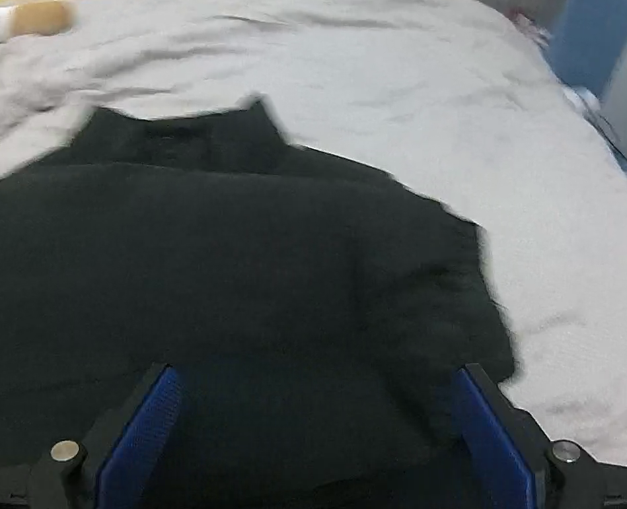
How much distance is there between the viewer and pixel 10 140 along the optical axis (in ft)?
1.446

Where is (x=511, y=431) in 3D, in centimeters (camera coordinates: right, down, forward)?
(4.5, 4.0, 7.9)

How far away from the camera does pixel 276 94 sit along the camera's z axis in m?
0.582

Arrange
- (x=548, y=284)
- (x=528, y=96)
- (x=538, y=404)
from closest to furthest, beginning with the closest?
(x=538, y=404)
(x=548, y=284)
(x=528, y=96)

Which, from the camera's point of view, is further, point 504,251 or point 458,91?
point 458,91

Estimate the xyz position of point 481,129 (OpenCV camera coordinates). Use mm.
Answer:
(294, -220, 651)

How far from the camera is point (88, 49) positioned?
1.913 ft

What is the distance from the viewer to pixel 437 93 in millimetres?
689

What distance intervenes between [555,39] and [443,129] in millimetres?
848

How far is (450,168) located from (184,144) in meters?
0.368

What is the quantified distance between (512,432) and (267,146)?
39.0 centimetres

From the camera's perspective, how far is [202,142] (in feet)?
1.363

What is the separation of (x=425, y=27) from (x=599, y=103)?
82.8 cm

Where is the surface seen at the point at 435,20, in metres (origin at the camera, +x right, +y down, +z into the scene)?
(0.310, -0.598, 0.885)

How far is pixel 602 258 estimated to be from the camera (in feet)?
1.703

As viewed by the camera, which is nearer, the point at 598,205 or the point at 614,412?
the point at 614,412

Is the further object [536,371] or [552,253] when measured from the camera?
[552,253]

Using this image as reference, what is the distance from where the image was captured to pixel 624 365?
40.0 centimetres

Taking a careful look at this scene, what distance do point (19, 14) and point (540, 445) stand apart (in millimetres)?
1001

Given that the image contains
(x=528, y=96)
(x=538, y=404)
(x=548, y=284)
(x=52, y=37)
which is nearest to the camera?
(x=538, y=404)

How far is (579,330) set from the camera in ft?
1.387

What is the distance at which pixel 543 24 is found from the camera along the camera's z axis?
1401mm

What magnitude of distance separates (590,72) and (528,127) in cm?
74.0
